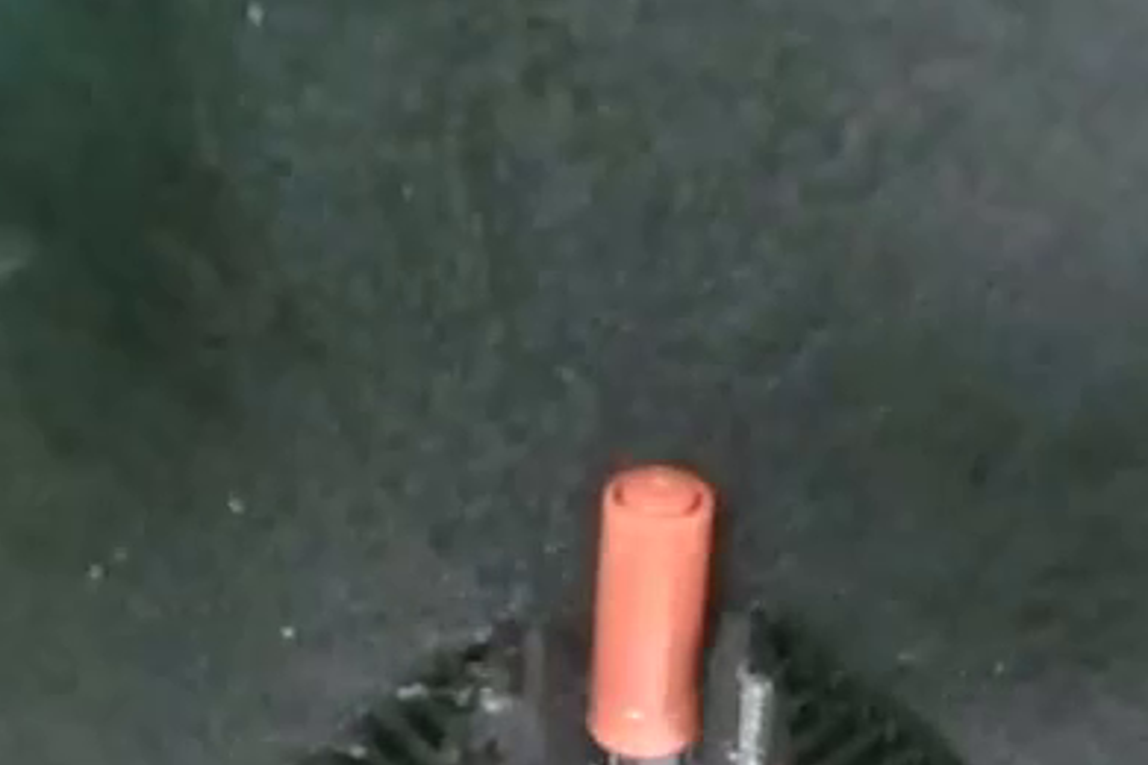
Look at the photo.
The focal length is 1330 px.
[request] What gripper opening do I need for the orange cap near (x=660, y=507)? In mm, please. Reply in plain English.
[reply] I'd put it at 11 millimeters.
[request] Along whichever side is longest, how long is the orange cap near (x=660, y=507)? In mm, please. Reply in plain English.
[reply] I make the orange cap near (x=660, y=507) about 31 millimeters.
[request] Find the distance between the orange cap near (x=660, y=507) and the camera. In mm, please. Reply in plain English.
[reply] I'd say 134 millimeters.
